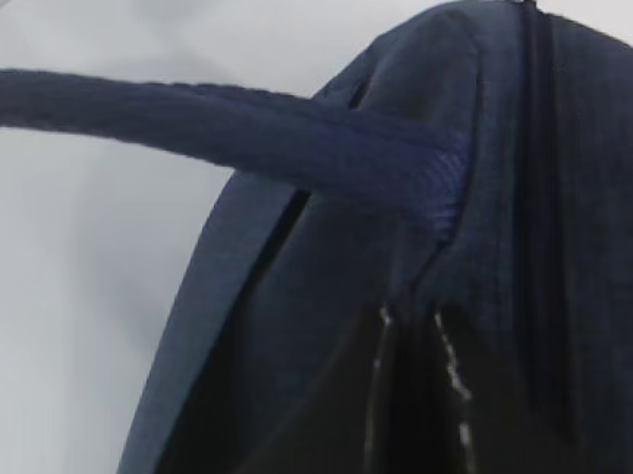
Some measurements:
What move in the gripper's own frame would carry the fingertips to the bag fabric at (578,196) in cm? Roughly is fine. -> right by 3 cm, up by 2 cm, forward by 2 cm
